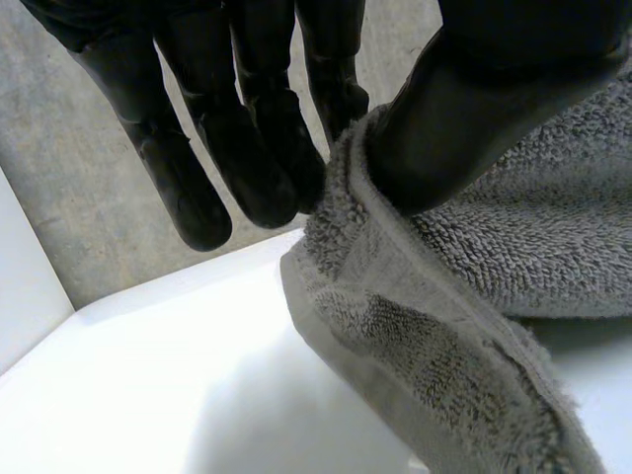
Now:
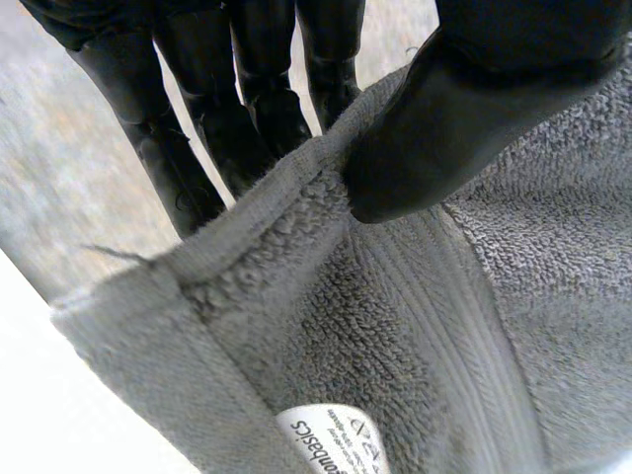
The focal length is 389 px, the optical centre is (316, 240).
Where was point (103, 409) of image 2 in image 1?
[38, 308]
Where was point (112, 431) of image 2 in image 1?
[41, 332]
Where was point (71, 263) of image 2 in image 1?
[46, 150]
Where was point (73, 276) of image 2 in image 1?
[45, 164]
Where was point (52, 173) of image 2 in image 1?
[45, 48]
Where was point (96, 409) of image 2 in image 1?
[30, 304]
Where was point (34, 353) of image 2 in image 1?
out of view
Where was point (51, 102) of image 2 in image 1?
out of view
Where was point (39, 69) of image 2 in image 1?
out of view
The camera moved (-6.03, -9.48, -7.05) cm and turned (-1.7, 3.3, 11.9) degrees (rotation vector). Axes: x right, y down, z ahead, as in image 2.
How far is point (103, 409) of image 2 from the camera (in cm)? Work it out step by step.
In image 1: (38, 308)
Lens distortion: small
With the camera's turn undone = (38, 308) rotated by (1.7, -3.3, -11.9) degrees = (25, 359)
Disparity in x = 25 - 103 = -78 px
Pixels from centre = 25 - 316 = -291 px
Depth = (focal length · move right - pixels from centre · move ahead) / disparity = (389 · (-6.03) - (-291) · (-7.05)) / (-78) = (-2345.67 - 2051.55) / (-78) = -4397.22 / (-78) = 56.4 cm
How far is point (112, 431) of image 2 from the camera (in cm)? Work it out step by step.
In image 1: (41, 332)
Lens distortion: small
With the camera's turn undone = (41, 332) rotated by (1.7, -3.3, -11.9) degrees = (34, 382)
Disparity in x = 34 - 112 = -78 px
Pixels from centre = 34 - 316 = -282 px
Depth = (focal length · move right - pixels from centre · move ahead) / disparity = (389 · (-6.03) - (-282) · (-7.05)) / (-78) = (-2345.67 - 1988.1) / (-78) = -4333.77 / (-78) = 55.6 cm
